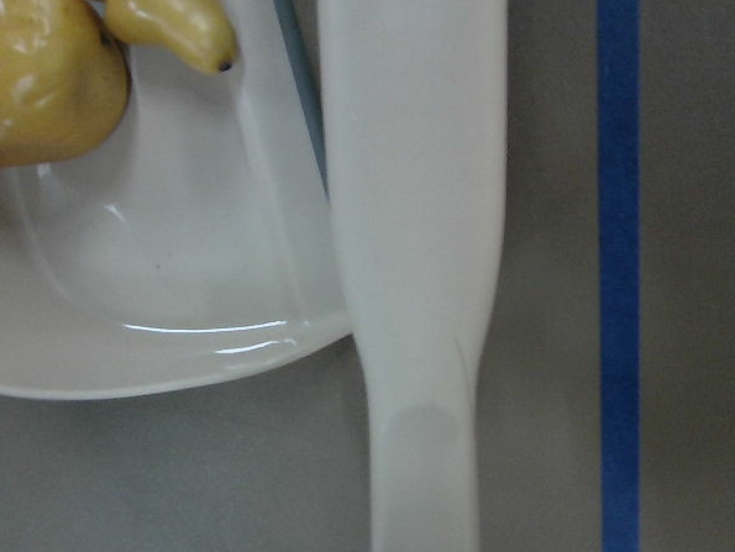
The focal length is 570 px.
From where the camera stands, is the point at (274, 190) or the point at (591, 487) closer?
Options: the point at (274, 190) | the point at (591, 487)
the point at (591, 487)
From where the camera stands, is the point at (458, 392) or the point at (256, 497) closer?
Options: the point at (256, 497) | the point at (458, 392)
the point at (458, 392)
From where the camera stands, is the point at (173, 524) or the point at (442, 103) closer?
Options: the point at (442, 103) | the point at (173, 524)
the point at (442, 103)
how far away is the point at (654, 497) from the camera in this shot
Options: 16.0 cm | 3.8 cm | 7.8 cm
16.0 cm
